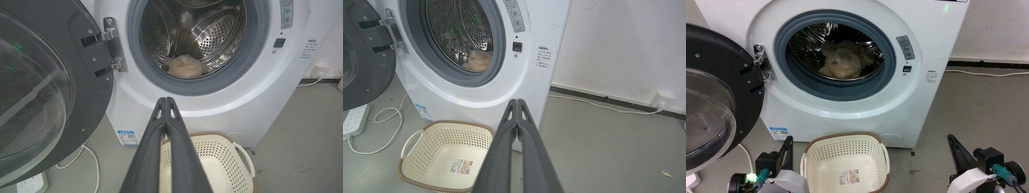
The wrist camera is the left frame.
The estimated distance from pixel (152, 68) to the plush near (186, 66) is 17.4 centimetres.
The Euclidean distance from pixel (266, 105) to pixel (296, 30) measures 22.5 centimetres.
The range from the camera to the plush near (186, 66) is 51.7 centimetres.
In camera coordinates, pixel (152, 68) has a depth of 39.2 centimetres.
The distance from the camera to pixel (178, 21) exceeds that to pixel (296, 30) by 35.5 centimetres.
The vector from pixel (136, 106) to pixel (156, 27) has a length of 41.8 centimetres.
